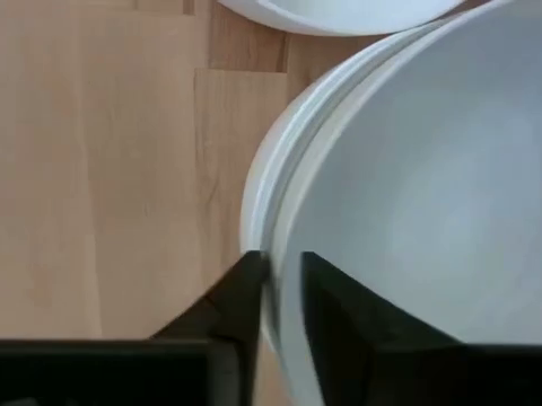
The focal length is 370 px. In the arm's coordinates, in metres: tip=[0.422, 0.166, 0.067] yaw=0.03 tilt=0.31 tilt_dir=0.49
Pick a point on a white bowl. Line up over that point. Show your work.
White bowl: pixel (314, 17)
Going straight down, the gripper lands at: (282, 265)
Gap right in the image: about 0.037 m
Gap up in the image: about 0.090 m
Image right, in the arm's axes = (cos(yaw), sin(yaw)) = (cos(0.03), sin(0.03)) = (1.000, 0.030)
Image up, in the arm's axes = (-sin(yaw), cos(yaw)) = (-0.030, 1.000)
Move = gap right * image right + gap up * image up = 0.037 * (1.000, 0.030) + 0.090 * (-0.030, 1.000) = (0.034, 0.091) m
New position = tip + move = (0.422, 0.166) + (0.034, 0.091) = (0.456, 0.257) m
Distance to move = sqrt(0.034^2 + 0.091^2) = 0.097 m
Lined up before moving (within 0.02 m)? 0.097 >= 0.02, so no
